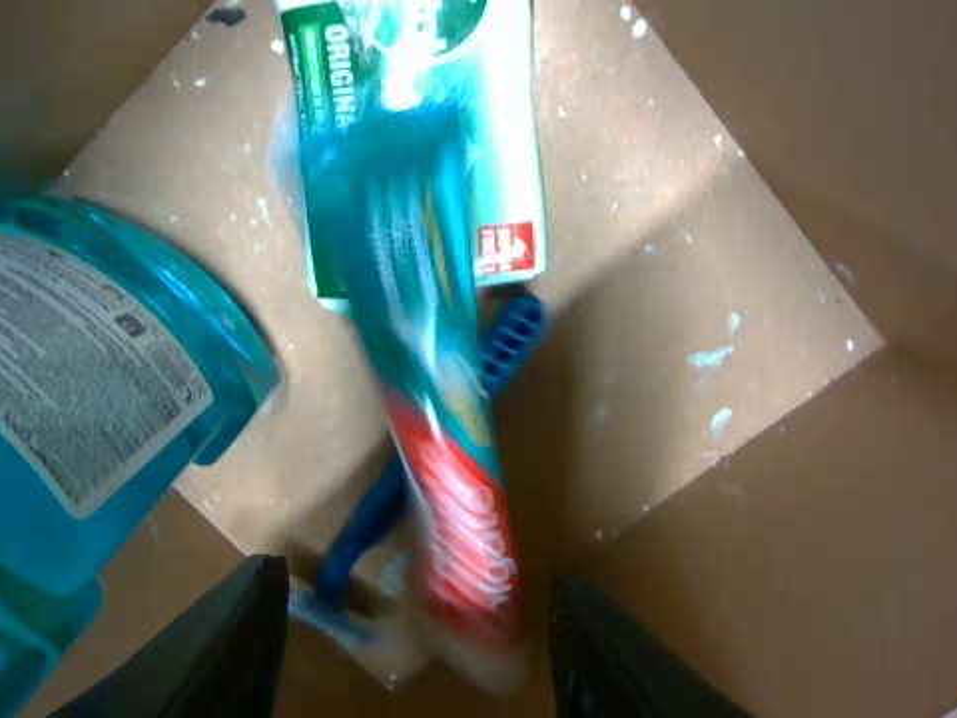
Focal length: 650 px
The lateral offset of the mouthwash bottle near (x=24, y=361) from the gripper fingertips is 58 millimetres left.
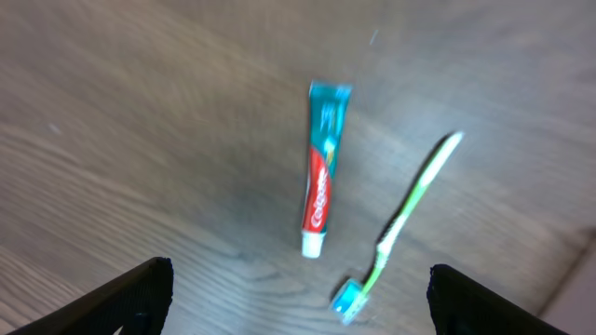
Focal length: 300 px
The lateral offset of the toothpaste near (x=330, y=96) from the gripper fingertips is 26 millimetres right.
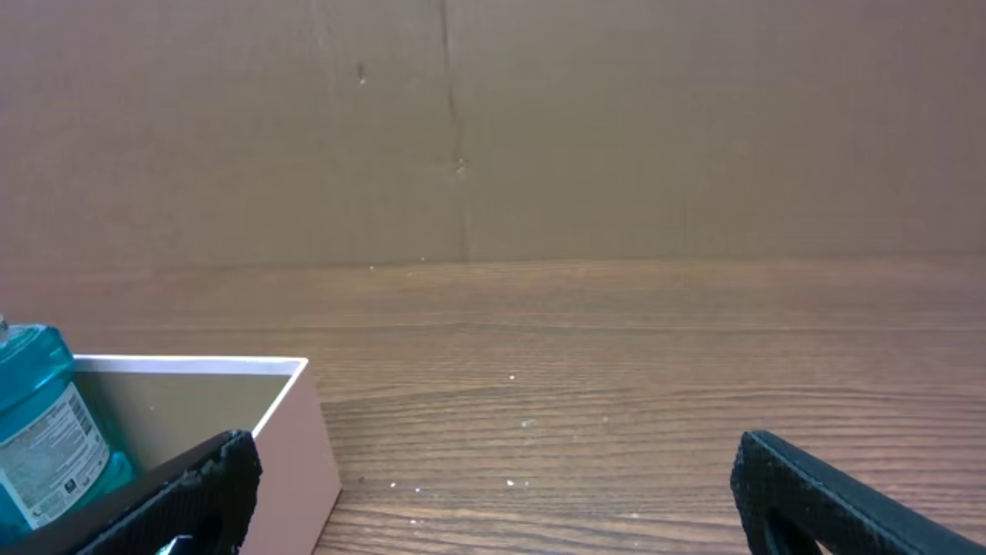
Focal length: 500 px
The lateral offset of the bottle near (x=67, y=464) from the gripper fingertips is 232 millimetres left.
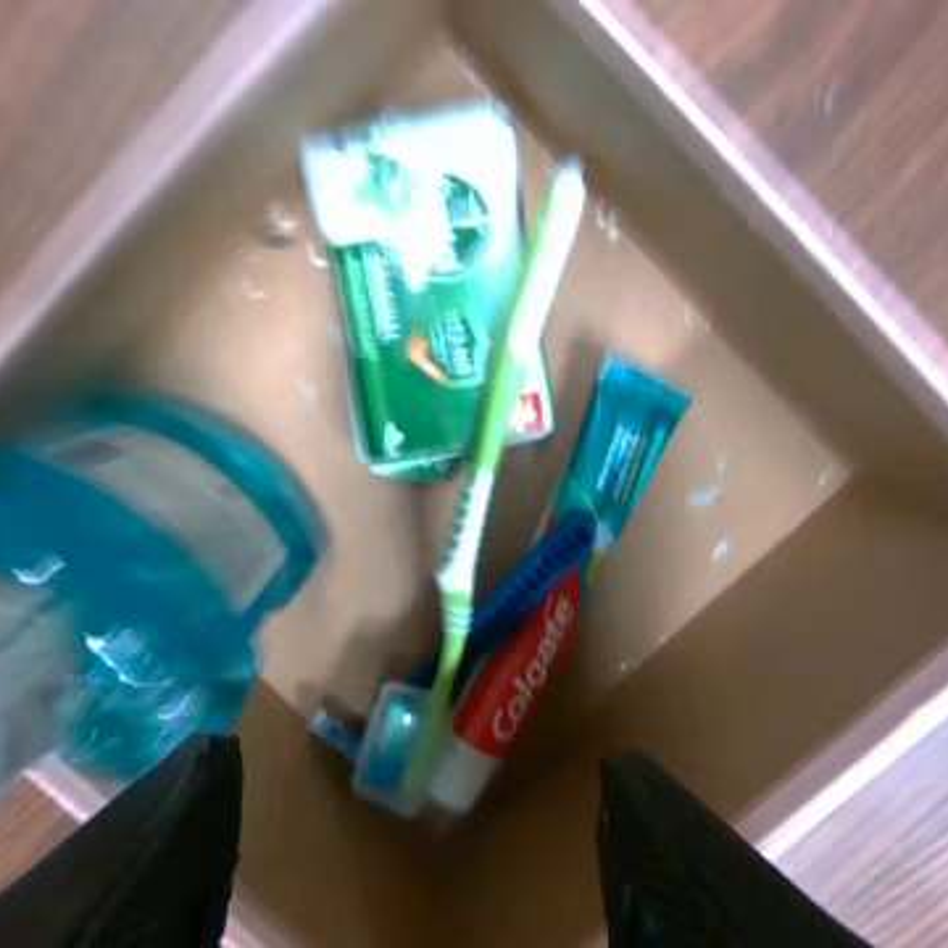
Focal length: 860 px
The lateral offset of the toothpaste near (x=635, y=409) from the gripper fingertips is 66 millimetres right.
